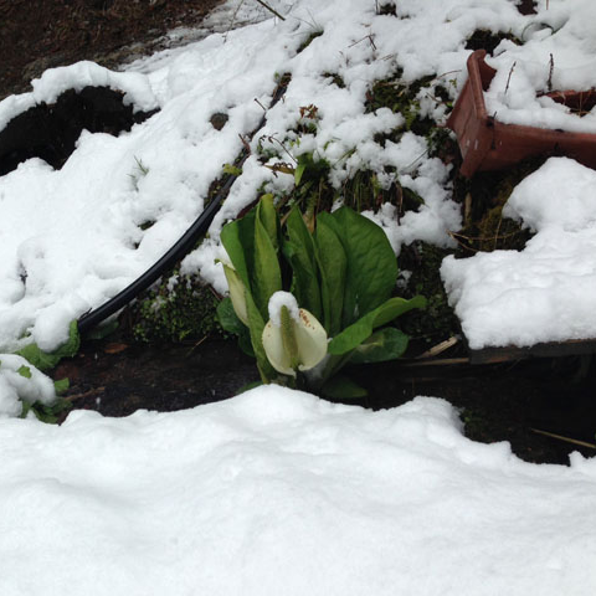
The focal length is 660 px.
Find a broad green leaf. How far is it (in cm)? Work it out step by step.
Position in the image: (330, 272)
Endpoints: (325, 212), (335, 333)
Size in pixels = sqrt((335 - 325)**2 + (333 - 212)**2) = 121 px
Real size ~ 15.7 cm
Depth = focal length * real size / size in pixels = 660 * 15.7 / 121 = 85.6 cm
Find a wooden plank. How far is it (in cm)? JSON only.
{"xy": [545, 350], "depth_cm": 73.9}
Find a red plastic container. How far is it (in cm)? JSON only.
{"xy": [523, 138], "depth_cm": 86.1}
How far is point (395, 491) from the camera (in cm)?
61.8
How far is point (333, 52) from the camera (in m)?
1.21
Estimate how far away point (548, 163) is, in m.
0.87
